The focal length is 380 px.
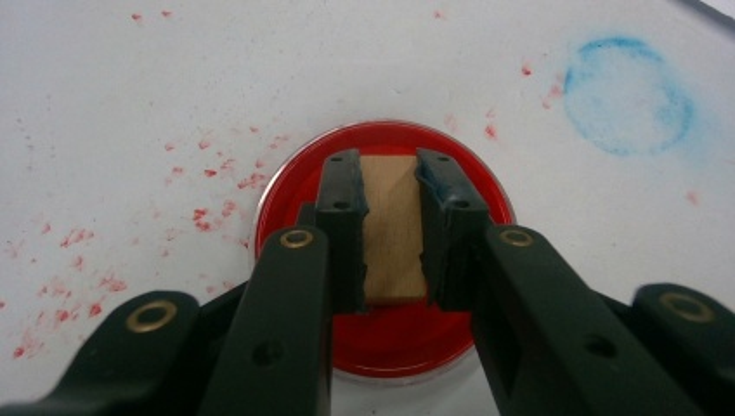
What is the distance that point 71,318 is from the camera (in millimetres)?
119

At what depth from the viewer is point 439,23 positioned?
147 mm

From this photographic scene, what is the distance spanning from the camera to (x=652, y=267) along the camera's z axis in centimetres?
12.1

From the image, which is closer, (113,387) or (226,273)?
(113,387)

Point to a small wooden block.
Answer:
(392,227)

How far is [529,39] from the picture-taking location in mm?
145

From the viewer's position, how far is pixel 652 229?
124 mm

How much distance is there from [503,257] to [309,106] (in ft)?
0.307

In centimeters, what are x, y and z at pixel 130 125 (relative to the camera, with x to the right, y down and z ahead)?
(-8.7, -3.0, 13.7)

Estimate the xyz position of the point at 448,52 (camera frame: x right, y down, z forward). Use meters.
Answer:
(0.031, -0.060, 0.143)

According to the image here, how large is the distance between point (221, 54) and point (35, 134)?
0.239 feet

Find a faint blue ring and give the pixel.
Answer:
(628, 94)

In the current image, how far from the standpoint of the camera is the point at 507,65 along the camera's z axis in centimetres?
14.2

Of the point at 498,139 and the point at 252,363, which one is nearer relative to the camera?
the point at 252,363

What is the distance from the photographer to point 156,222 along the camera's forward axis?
12.7 cm

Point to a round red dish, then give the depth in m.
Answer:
(383, 338), 0.103 m

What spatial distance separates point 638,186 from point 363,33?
0.114m

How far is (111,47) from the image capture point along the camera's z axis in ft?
0.480

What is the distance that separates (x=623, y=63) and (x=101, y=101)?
7.76 inches

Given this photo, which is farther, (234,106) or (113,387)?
(234,106)
